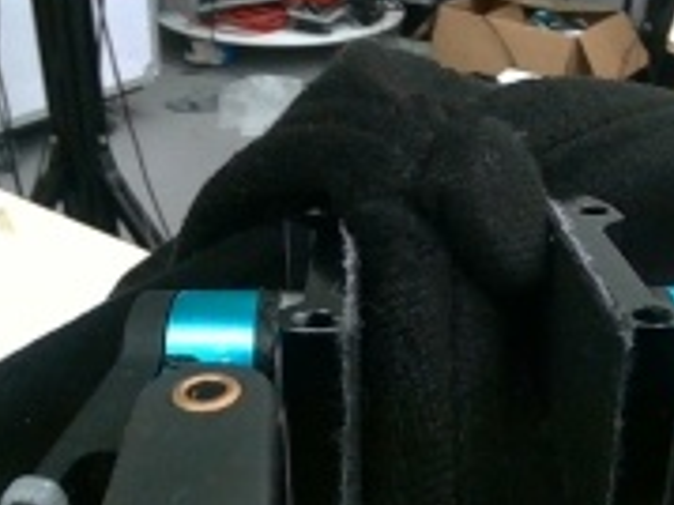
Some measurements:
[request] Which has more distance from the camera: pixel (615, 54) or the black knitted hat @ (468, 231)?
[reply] pixel (615, 54)
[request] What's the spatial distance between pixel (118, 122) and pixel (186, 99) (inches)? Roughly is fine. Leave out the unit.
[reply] 10
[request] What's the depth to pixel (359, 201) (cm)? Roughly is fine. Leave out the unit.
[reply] 10
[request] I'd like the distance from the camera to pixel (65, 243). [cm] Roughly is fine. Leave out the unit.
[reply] 72
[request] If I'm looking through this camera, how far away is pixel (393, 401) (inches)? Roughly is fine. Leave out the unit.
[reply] 4
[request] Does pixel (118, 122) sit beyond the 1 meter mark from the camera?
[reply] yes
